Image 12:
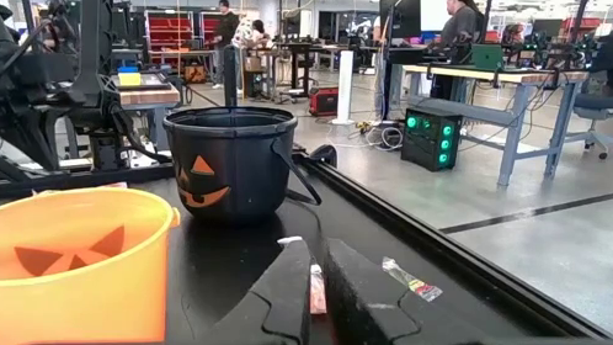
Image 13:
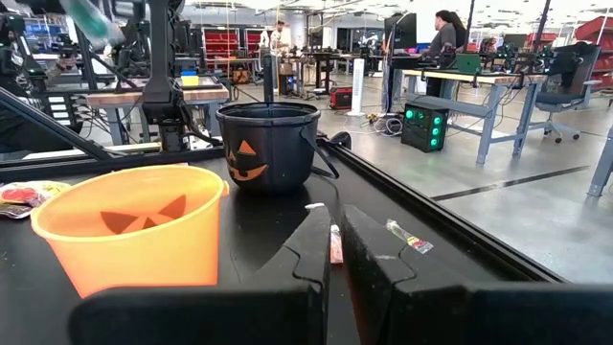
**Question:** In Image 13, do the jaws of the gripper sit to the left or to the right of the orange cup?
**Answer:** Right

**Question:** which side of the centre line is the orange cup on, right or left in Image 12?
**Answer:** Left

